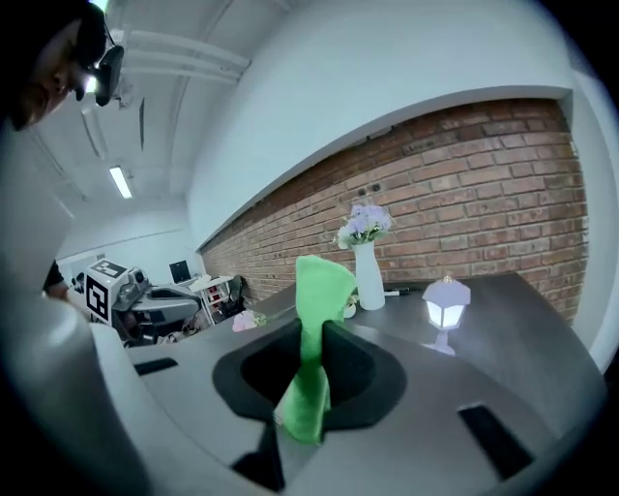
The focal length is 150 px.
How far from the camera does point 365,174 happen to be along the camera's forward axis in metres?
0.617

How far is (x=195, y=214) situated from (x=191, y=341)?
297.6cm

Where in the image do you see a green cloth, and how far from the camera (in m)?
[316, 290], 0.108 m

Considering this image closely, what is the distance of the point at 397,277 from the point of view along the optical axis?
621 mm

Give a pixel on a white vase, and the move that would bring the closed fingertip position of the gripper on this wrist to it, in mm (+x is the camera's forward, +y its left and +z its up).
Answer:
(367, 273), offset (366, -191, -29)

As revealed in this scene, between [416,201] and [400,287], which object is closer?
[416,201]

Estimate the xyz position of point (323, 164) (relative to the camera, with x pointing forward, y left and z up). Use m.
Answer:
(0.733, -0.061, 0.466)

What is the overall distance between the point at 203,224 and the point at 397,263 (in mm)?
2751

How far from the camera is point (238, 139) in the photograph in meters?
0.984

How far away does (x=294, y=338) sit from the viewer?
0.092 metres

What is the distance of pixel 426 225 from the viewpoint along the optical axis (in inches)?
19.95

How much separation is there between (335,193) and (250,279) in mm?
1360

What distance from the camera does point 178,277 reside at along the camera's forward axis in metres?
2.736

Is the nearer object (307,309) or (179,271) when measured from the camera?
(307,309)

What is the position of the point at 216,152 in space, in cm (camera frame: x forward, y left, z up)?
(133.0, 111.4, 111.9)

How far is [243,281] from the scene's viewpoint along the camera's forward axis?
177.9 cm

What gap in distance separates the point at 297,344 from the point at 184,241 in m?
4.714

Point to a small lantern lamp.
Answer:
[447, 302]

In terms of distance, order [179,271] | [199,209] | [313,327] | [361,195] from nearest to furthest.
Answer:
[313,327], [361,195], [199,209], [179,271]

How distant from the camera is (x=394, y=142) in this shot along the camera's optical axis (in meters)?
0.498
